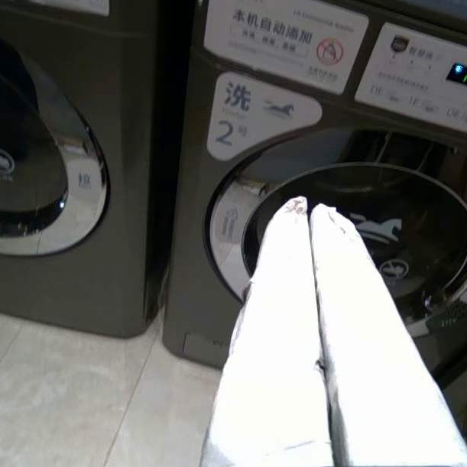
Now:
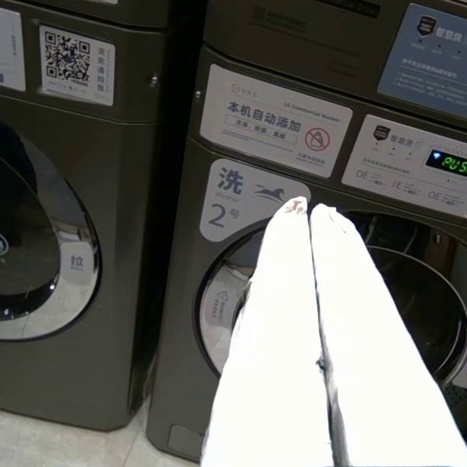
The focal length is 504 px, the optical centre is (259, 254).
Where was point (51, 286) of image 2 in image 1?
[61, 203]
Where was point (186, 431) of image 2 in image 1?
[200, 339]
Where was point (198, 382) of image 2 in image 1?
[210, 294]
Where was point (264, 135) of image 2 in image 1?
[273, 47]
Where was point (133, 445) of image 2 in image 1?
[151, 350]
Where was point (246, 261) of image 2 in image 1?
[257, 175]
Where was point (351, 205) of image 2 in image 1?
[363, 124]
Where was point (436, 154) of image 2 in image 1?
[458, 68]
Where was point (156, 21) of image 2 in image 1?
out of view
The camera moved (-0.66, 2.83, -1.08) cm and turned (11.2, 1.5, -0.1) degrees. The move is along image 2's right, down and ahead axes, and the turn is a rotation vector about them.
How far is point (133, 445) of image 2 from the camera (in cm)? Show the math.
Match in image 1: (151, 350)
Lens distortion: small
With the camera's turn undone = (151, 350) rotated by (-11.2, -1.5, 0.1) degrees = (130, 458)
Shift in y = 458 − 445 = 13 px
Pixels from centre = 458 − 254 = 204 px
Depth = (focal length × move down − pixels from centre × move ahead) ÷ shift = (504 × 2.83 − 204 × (-1.08)) ÷ 13 = (1426.32 − (-220.32)) ÷ 13 = 1646.64 ÷ 13 = 126.7 cm
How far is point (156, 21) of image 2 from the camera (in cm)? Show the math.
Match in image 1: out of view, so can't triangulate
Depth ≈ 64.4 cm
